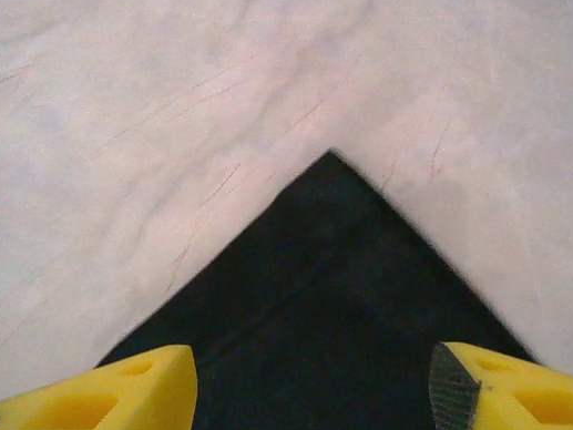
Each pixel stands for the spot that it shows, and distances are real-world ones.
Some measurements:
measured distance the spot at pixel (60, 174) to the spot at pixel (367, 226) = 128 millimeters
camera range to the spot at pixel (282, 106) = 156 millimeters
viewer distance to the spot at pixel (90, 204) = 179 millimeters
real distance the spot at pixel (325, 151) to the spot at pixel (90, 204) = 99 millimeters
